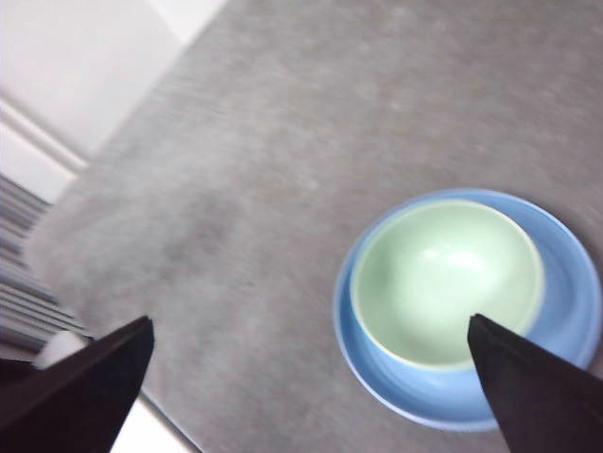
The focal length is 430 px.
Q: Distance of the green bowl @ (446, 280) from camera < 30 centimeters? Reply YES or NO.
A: NO
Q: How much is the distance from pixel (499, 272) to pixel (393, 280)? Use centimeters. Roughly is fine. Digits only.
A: 9
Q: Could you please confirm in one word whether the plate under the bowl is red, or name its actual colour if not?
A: Blue
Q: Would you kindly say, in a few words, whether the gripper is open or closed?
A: It is open.
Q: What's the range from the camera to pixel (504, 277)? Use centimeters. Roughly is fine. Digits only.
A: 34
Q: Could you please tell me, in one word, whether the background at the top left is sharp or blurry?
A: Blurry
